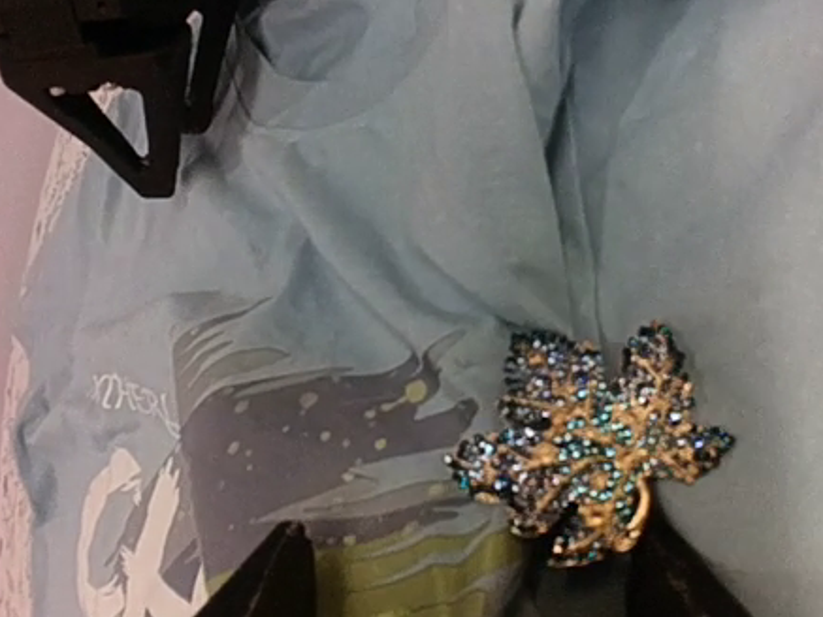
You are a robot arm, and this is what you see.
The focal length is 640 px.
Do your fingertips sit right of the brooch? Yes or no?
=> no
which way vertically in the image should the gripper go to move toward the light blue T-shirt seen at <729, 85>, down or up?
=> up
In image terms, is the needed movement of the light blue T-shirt seen at <729, 85> to the left or to the right to align it with the gripper?
=> left
To decrease the distance from the brooch, which vertical direction in the image should the gripper take?
=> up
